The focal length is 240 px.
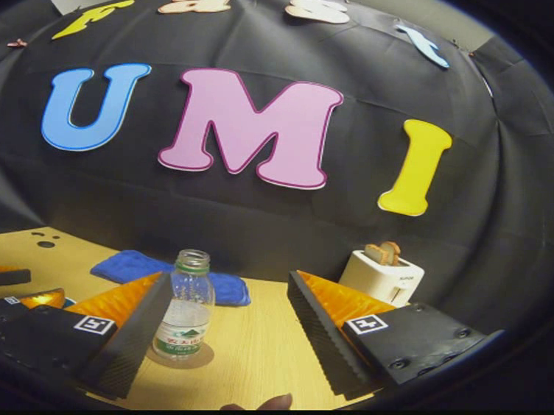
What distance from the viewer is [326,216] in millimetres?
654

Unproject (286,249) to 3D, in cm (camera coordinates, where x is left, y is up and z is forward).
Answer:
(-2.8, -12.7, 65.7)

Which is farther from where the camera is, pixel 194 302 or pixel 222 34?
pixel 222 34

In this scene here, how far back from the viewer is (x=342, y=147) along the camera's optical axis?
2.067 feet

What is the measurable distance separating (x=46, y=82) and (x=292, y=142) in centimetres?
84.6

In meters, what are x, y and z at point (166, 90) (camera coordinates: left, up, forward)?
(0.283, 0.371, 0.541)

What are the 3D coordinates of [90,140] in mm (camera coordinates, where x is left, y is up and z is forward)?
(520, 226, 521)

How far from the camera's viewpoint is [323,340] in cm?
8.8

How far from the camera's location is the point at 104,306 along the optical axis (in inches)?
3.26

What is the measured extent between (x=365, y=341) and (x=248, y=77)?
2.232 feet

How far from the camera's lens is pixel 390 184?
66.6cm

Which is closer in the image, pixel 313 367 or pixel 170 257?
pixel 313 367

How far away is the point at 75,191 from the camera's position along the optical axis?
53.8cm

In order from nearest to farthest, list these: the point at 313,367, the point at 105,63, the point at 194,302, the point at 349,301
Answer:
the point at 349,301 < the point at 194,302 < the point at 313,367 < the point at 105,63

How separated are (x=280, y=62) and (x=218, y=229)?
56.3 centimetres

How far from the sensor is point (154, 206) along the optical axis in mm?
589

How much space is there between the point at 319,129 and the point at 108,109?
1.955 feet

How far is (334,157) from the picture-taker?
0.631m

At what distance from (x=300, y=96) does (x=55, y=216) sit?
0.848 meters

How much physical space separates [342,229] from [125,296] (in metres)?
0.626

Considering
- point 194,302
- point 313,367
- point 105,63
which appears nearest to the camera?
point 194,302

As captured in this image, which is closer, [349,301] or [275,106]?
[349,301]

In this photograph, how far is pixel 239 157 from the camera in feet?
1.942
